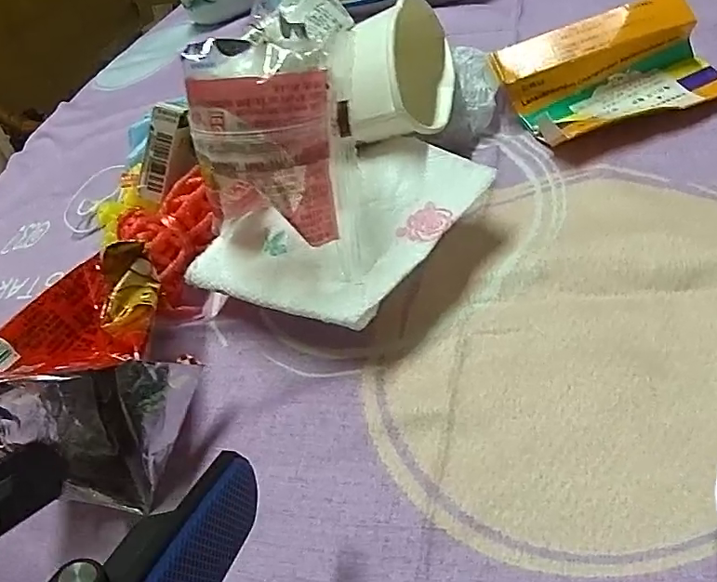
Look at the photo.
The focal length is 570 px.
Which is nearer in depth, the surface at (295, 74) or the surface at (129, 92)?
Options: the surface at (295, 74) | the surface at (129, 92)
the surface at (295, 74)
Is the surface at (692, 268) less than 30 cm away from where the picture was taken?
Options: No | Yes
Yes
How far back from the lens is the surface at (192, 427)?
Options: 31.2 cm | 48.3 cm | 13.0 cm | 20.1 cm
20.1 cm
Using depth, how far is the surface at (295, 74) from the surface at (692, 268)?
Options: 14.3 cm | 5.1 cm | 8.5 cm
14.3 cm
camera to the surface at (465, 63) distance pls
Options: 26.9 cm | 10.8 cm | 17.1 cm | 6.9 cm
26.9 cm
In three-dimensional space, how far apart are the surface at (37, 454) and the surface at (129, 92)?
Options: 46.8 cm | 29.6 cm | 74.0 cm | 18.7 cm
46.8 cm
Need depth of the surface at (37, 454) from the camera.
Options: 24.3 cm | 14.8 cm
14.8 cm
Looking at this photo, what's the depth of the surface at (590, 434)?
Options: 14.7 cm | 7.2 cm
14.7 cm
